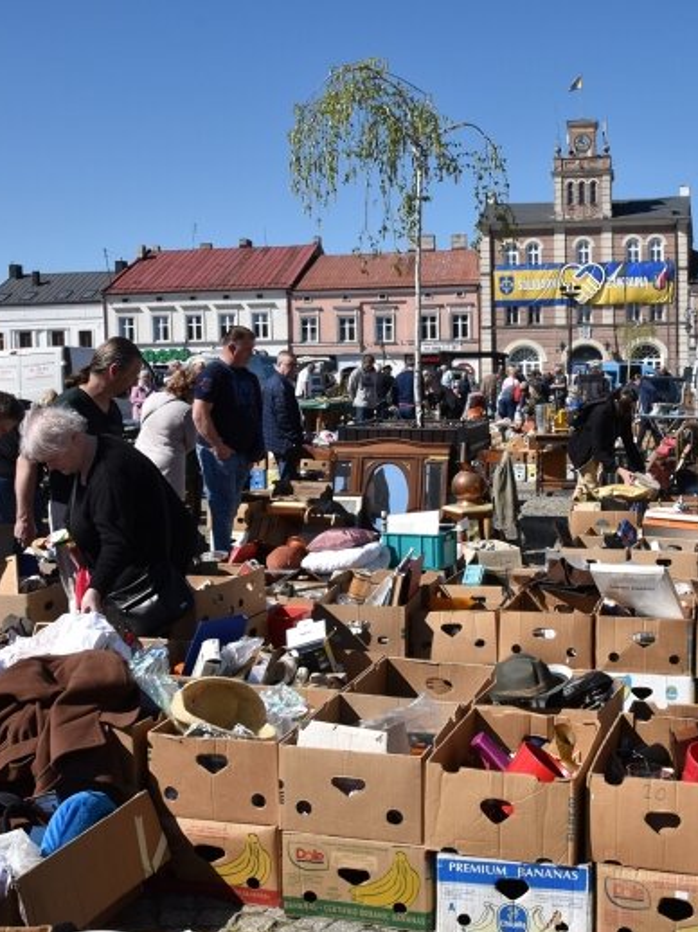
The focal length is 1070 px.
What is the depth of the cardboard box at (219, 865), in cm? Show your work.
Opposite edges: (172, 865), (280, 865)
Physical size ≈ 35.0 cm
Size in pixels = 280 - 172 = 108 px
Distance = focal length * physical size / size in pixels = 1070 * 35.0 / 108 = 346.8 cm
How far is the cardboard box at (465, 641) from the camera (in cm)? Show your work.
Opposite edges: (429, 638), (497, 638)
Physical size ≈ 33.6 cm
Size in pixels = 497 - 429 = 68 px
Distance = focal length * physical size / size in pixels = 1070 * 33.6 / 68 = 528.7 cm
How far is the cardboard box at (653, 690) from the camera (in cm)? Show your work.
Opposite edges: (611, 676), (694, 679)
Physical size ≈ 38.0 cm
Size in pixels = sqrt((694 - 611)^2 + (679 - 676)^2) = 83 px
Distance = focal length * physical size / size in pixels = 1070 * 38.0 / 83 = 489.9 cm
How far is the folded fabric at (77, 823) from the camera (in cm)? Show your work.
Opposite edges: (40, 854), (114, 800)
Physical size ≈ 27.8 cm
Size in pixels = sqrt((114 - 40)^2 + (854 - 800)^2) = 92 px
Distance = focal length * physical size / size in pixels = 1070 * 27.8 / 92 = 323.3 cm
